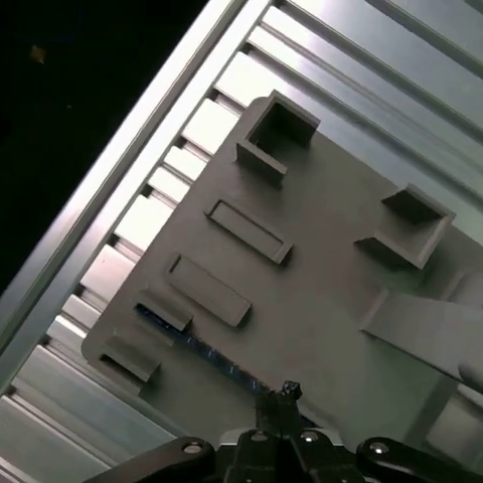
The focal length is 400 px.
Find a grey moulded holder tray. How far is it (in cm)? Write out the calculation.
Position in the image: (250, 294)
Edge pixels: (170, 218), (442, 408)
Apparent span = √((442 − 170)² + (408 − 218)²) = 332 px
True span ≈ 21.8 cm
Depth = focal length × true span / apparent span = 400 × 21.8 / 332 = 26.3 cm
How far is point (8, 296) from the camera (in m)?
0.262
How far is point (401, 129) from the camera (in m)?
0.273
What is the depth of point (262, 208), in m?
0.261
